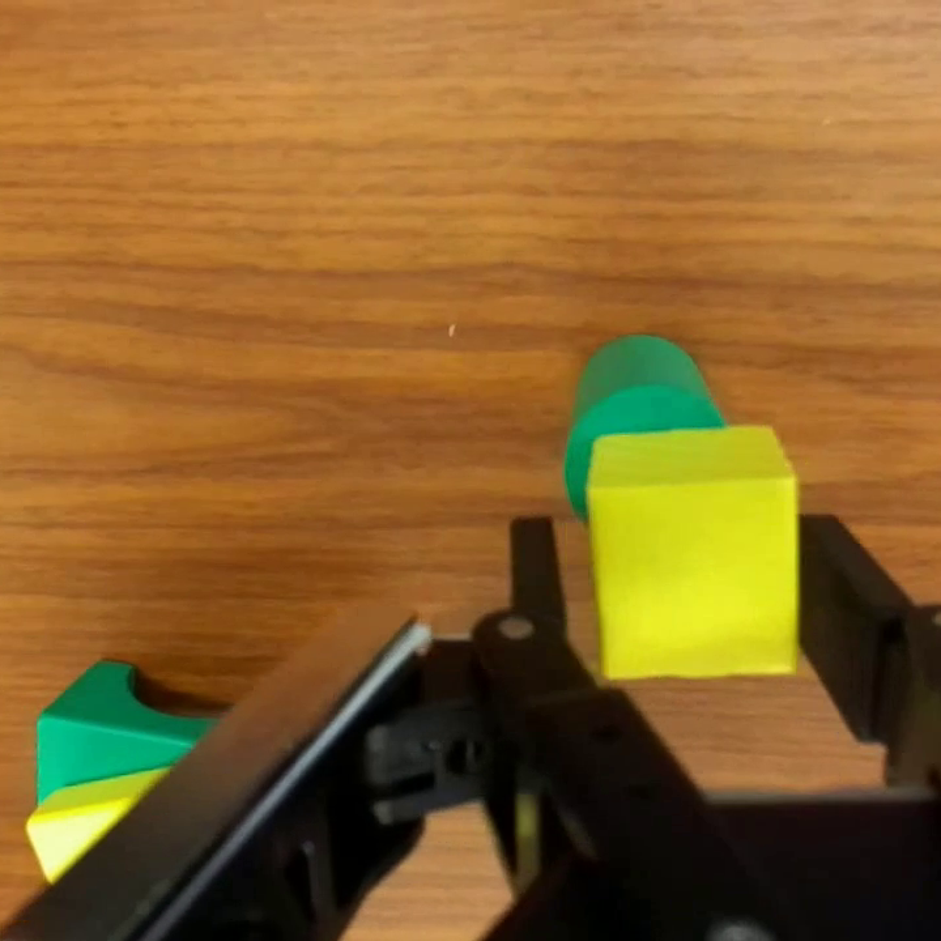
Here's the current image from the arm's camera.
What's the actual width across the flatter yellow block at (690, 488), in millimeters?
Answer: 30 mm
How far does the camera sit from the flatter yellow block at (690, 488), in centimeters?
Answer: Somewhere near 14.0 cm.
